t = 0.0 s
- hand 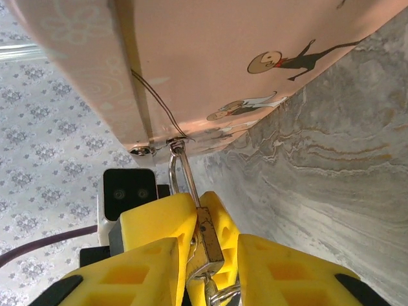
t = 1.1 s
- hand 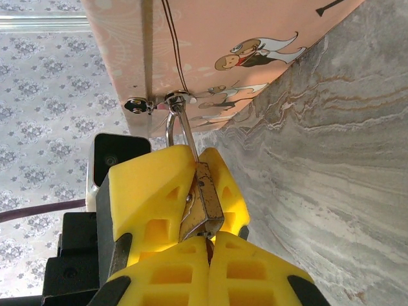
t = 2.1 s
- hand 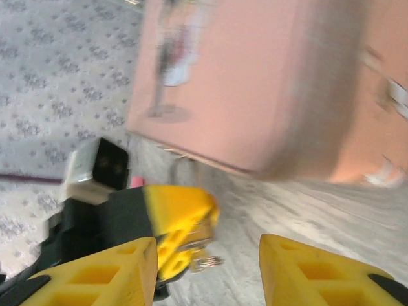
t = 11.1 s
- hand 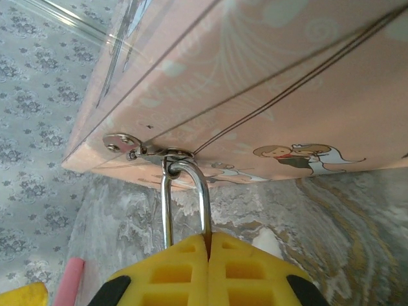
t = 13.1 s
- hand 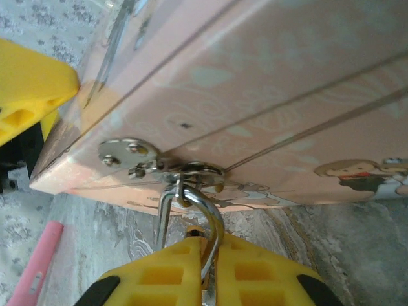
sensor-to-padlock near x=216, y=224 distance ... 79mm
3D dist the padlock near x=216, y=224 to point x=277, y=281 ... 25mm
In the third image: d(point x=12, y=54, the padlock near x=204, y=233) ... 680mm
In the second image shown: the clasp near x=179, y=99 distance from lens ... 129mm
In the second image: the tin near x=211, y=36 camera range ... 85mm
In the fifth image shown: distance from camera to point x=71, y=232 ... 347mm
